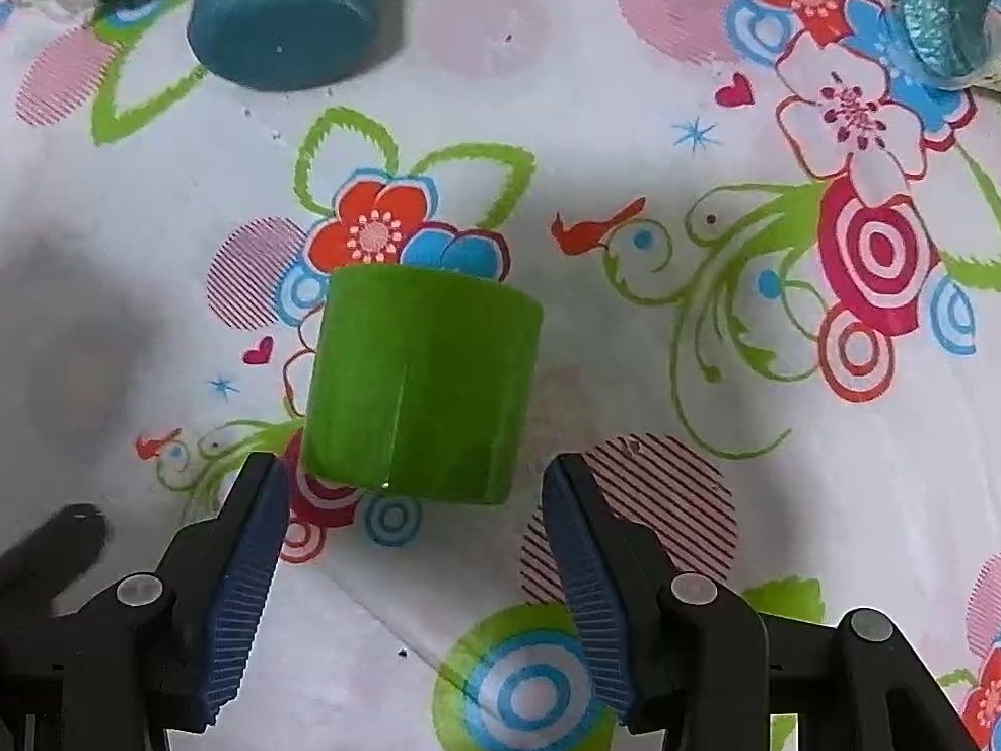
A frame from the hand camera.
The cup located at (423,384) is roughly 1.7 in across.
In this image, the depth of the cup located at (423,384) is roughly 4.8 in.
